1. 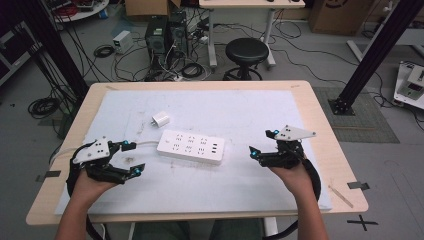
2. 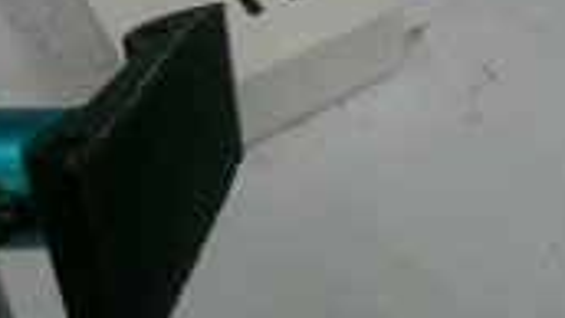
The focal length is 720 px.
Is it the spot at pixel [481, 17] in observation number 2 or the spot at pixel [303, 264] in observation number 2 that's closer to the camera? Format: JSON {"value": "spot at pixel [303, 264] in observation number 2"}
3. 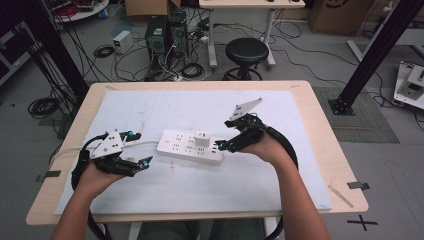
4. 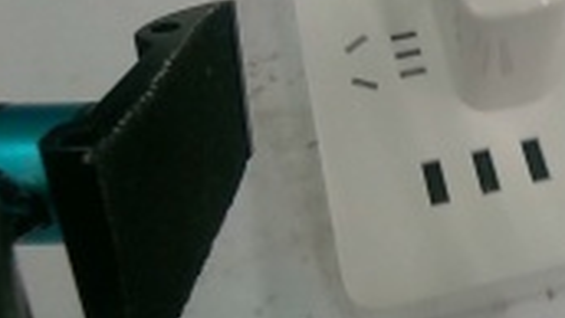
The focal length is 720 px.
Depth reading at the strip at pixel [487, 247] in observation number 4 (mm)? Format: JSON {"value_mm": 180}
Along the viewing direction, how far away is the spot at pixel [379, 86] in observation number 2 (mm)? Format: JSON {"value_mm": 246}
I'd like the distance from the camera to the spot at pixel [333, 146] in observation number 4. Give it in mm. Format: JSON {"value_mm": 200}
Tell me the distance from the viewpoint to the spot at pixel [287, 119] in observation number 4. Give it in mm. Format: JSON {"value_mm": 238}
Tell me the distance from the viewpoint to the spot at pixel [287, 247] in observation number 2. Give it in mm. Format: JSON {"value_mm": 216}
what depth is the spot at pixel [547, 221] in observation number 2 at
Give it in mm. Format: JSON {"value_mm": 207}
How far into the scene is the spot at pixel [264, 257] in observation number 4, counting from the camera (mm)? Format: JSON {"value_mm": 222}
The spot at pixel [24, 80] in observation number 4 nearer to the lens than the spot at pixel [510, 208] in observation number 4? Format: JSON {"value": false}
